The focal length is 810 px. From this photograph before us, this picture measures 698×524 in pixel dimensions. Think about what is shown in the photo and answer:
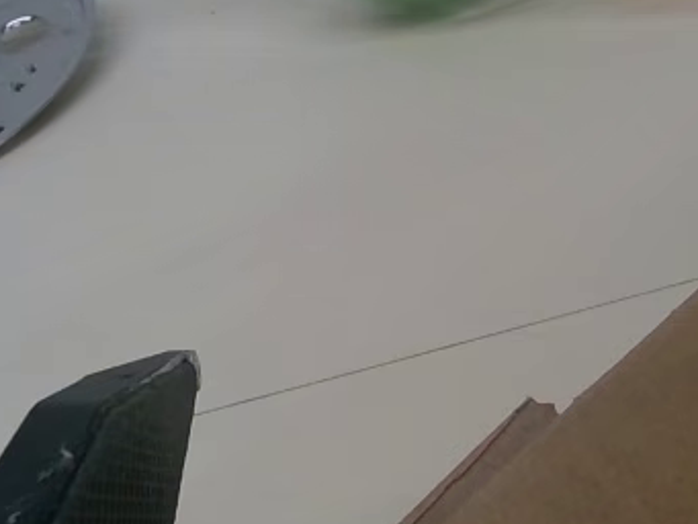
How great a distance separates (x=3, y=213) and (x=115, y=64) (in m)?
0.12

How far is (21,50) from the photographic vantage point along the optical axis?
39.2cm

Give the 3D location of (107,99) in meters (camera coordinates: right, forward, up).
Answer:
(-0.109, 0.380, 0.073)

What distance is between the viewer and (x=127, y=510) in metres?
0.08

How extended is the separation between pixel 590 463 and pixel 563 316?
0.12 metres

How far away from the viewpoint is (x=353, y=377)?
217 mm

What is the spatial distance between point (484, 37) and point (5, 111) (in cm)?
20.7

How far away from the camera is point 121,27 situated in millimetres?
441

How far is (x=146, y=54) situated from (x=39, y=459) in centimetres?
36.6

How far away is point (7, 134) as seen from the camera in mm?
350

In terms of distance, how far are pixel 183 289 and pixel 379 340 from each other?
0.241 ft

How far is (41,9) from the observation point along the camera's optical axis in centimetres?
40.6

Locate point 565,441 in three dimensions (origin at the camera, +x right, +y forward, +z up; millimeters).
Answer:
(27, 98, -23)

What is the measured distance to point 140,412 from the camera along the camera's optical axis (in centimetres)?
8.2

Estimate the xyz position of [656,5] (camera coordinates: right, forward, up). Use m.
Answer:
(0.125, 0.324, 0.104)

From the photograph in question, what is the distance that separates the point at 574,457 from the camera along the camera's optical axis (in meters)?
0.10

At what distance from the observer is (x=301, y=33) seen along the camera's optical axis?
378mm
